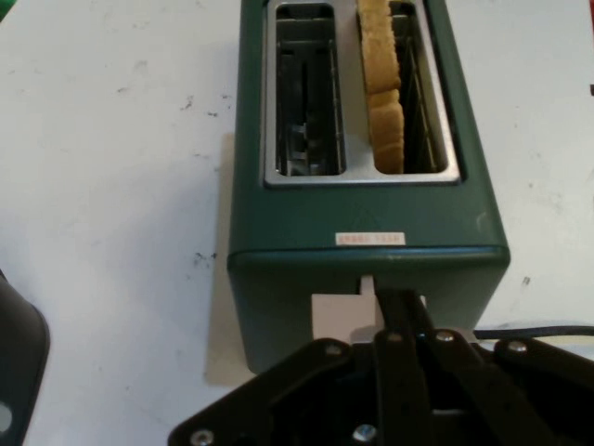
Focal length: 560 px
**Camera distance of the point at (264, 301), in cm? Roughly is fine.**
27 cm.

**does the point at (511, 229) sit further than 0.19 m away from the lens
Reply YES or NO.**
YES.

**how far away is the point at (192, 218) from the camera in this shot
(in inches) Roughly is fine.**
17 in.

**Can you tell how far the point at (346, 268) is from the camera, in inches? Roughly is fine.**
10 in.

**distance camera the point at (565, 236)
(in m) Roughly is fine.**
0.43 m.

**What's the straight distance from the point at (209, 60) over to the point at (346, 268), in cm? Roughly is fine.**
35 cm.

